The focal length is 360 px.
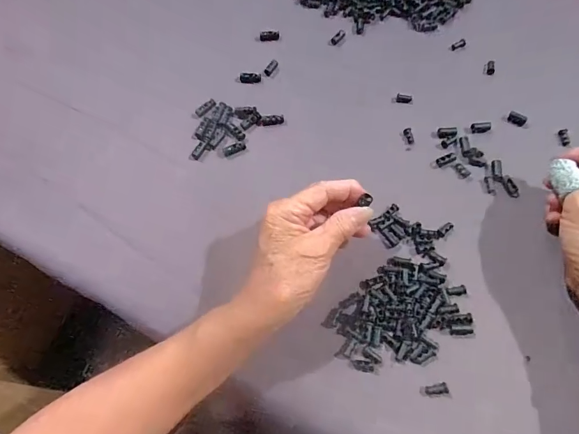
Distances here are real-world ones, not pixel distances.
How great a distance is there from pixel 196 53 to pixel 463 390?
0.576 meters

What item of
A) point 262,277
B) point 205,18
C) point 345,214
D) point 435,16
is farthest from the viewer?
point 205,18

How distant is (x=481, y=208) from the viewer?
1.171ft

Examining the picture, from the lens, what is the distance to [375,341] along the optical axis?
301mm

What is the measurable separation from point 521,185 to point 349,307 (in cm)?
21.5

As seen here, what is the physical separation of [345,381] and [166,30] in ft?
1.788

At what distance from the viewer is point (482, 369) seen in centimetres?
29.9

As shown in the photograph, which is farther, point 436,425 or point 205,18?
point 205,18

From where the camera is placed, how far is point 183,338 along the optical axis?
0.873 ft

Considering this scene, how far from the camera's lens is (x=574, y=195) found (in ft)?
0.951

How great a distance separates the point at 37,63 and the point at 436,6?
50.4 cm

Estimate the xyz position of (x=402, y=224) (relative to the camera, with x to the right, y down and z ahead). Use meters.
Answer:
(0.107, 0.007, 0.344)

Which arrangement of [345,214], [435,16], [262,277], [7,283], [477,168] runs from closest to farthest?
1. [262,277]
2. [345,214]
3. [477,168]
4. [435,16]
5. [7,283]

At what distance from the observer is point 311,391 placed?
1.092 ft

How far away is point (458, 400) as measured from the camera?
0.299 m

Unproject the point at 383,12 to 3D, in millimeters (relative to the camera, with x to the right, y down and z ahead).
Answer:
(120, -260, 463)

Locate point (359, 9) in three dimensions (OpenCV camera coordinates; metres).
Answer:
(0.088, -0.263, 0.461)

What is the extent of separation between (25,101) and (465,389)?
584mm

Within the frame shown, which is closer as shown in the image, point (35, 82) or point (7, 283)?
point (35, 82)

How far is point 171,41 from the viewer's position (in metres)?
0.555

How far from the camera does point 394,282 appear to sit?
0.320 metres

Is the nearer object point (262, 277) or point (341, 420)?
point (262, 277)

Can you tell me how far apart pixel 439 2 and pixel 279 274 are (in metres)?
0.420
